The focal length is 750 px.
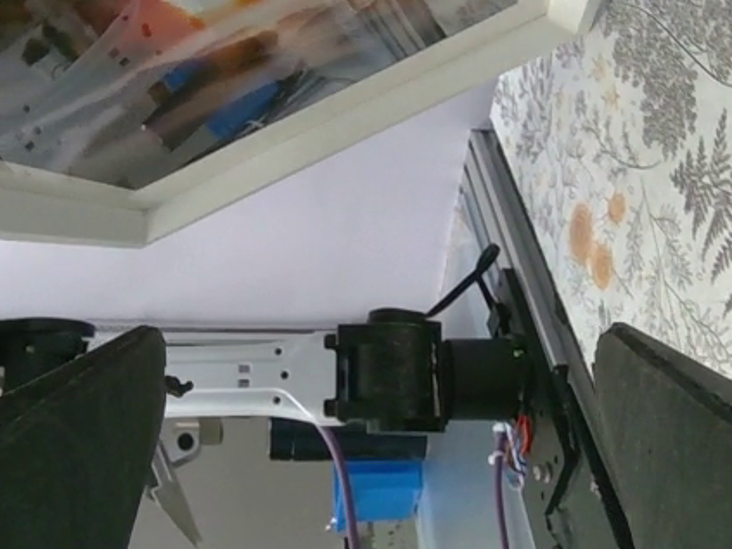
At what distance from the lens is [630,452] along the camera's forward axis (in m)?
0.13

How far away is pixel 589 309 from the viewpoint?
1.554 feet

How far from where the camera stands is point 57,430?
0.10 metres

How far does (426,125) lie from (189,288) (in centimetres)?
34.2

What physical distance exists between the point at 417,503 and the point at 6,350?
25.64 inches

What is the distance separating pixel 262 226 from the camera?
0.85m

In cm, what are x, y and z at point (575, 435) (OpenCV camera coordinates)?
(13.6, 10.4, 48.8)

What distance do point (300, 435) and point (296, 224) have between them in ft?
0.94

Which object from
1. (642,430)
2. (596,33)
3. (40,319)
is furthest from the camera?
(40,319)

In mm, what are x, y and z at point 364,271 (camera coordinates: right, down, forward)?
(-2, -5, 908)

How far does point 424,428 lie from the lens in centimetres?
53.7

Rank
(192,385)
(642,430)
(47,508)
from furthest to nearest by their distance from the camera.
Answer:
(192,385) > (642,430) > (47,508)

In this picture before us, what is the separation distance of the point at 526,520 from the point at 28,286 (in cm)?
61.6

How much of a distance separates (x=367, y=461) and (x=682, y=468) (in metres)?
0.93

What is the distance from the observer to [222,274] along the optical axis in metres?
0.89

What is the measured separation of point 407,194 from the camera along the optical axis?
0.84m

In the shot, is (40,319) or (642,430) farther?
(40,319)

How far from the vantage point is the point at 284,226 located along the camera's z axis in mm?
855

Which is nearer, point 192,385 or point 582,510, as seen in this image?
point 582,510

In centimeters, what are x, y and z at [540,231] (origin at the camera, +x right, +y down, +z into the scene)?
(13.3, -3.3, 56.6)

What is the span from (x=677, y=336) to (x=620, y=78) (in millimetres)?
160

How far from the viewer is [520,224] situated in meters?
0.62
